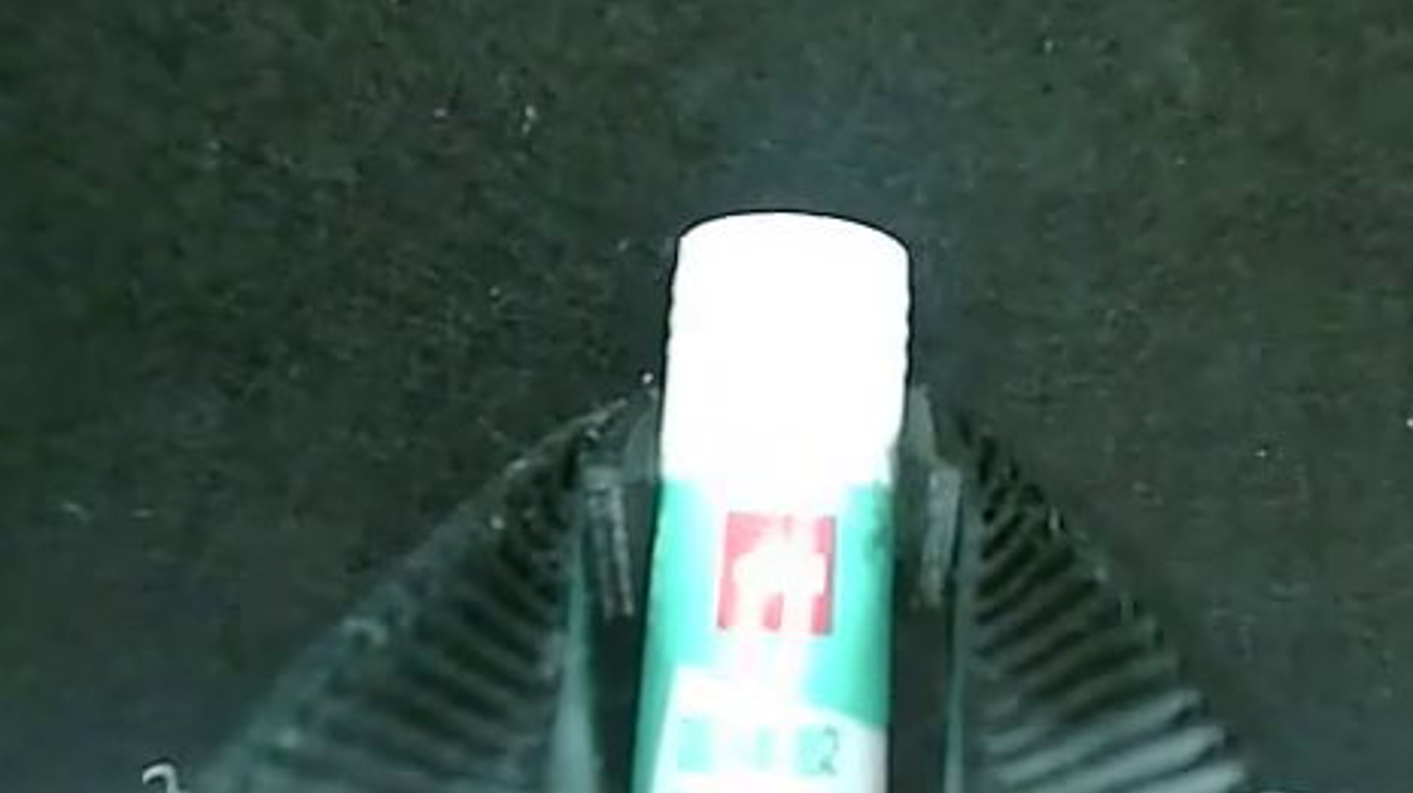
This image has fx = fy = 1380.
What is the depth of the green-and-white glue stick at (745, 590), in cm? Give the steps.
Actual size ~ 2.0 cm
Endpoints: (652, 586), (889, 598)
Size in pixels = sqrt((889 - 652)**2 + (598 - 586)**2) = 237 px
Distance = focal length * actual size / size in pixels = 1380 * 2.0 / 237 = 11.6 cm
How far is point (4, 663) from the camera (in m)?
0.150
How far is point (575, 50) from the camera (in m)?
0.144
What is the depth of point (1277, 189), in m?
0.150
